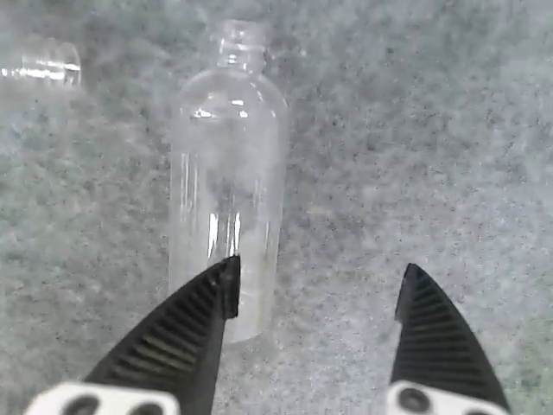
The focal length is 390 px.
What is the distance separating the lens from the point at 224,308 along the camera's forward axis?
0.380ft

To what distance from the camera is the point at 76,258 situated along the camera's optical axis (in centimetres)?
17.0

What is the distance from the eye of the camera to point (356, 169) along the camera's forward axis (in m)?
0.176

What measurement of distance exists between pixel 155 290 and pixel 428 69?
155mm

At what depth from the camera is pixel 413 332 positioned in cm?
9.6

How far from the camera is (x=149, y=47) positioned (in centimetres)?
15.2

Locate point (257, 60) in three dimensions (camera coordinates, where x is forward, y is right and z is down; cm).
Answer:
(15.8, -1.1, -6.0)

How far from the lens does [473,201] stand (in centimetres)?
18.7

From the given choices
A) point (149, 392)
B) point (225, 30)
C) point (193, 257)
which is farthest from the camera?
point (193, 257)

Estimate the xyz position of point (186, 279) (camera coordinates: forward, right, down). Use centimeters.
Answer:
(17.9, -4.5, 3.3)

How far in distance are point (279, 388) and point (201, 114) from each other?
0.463ft

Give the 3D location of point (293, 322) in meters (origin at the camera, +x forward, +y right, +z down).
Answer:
(0.192, 0.004, 0.057)

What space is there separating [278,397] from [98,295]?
0.338ft

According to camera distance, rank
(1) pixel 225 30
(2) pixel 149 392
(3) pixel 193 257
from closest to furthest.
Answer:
(2) pixel 149 392, (1) pixel 225 30, (3) pixel 193 257

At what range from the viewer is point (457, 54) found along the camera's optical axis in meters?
0.168

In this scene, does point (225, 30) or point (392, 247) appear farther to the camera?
point (392, 247)

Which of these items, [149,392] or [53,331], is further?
[53,331]

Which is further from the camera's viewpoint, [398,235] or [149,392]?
[398,235]

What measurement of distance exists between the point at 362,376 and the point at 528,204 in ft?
0.395

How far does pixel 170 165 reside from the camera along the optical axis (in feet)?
0.540

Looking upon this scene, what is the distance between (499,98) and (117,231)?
0.587 ft

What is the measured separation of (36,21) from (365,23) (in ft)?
0.416

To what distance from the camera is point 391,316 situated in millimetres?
198
